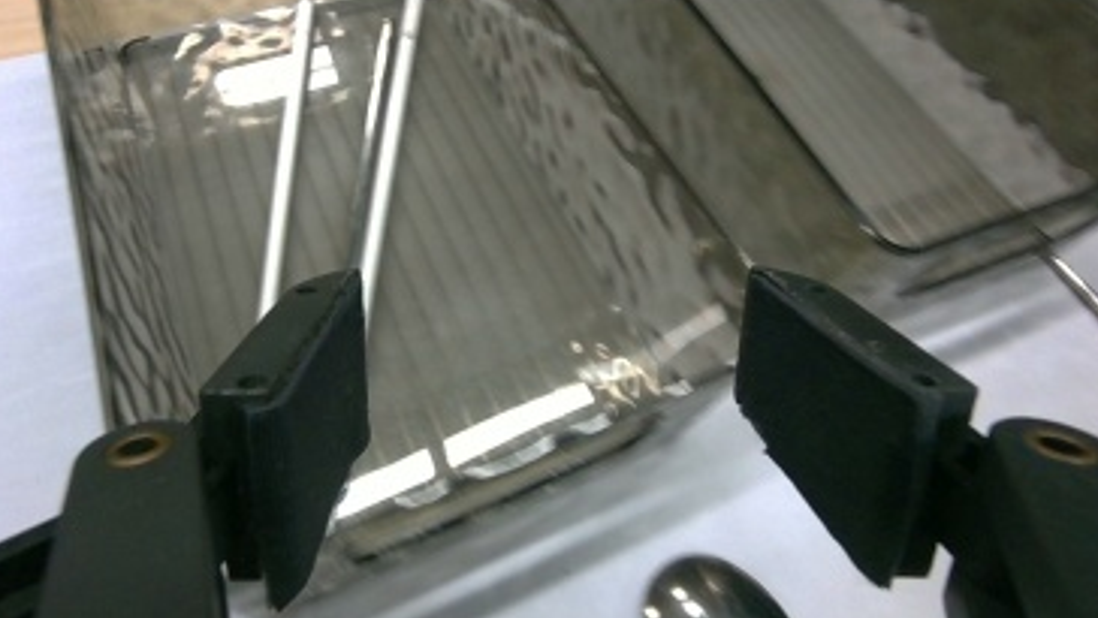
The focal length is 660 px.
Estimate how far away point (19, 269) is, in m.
0.235
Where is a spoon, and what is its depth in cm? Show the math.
Location: (710, 601)
Edges: (647, 592), (767, 592)
Size in the image = 767 - 647 = 120 px
Actual size ≈ 3.7 cm
Depth = focal length · actual size / size in the image = 660 · 3.7 / 120 = 20.4 cm
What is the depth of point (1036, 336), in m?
0.255
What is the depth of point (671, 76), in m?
0.244
